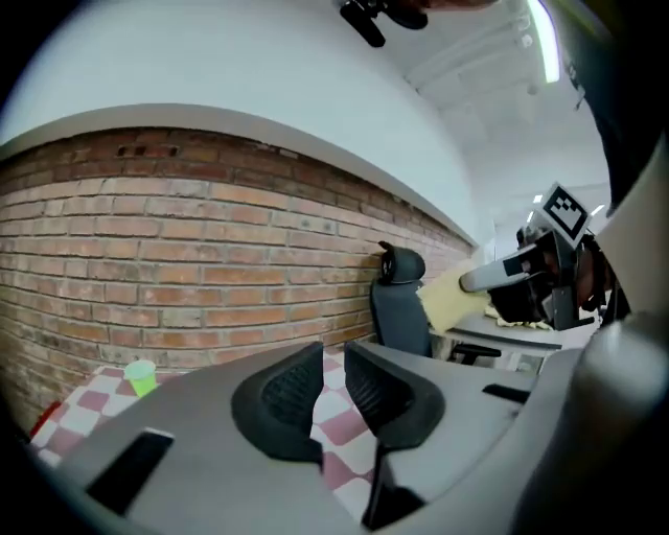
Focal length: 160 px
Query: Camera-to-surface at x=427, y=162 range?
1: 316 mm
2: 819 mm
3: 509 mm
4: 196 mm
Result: 2
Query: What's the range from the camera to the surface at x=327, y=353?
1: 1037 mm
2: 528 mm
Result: 2
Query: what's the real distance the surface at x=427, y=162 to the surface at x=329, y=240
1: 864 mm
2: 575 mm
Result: 1
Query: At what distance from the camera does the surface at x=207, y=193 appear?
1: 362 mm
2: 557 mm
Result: 1
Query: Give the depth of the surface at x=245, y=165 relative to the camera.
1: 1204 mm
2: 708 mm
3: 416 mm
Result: 3
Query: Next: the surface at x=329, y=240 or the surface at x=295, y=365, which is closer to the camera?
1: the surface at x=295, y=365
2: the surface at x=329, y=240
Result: 1
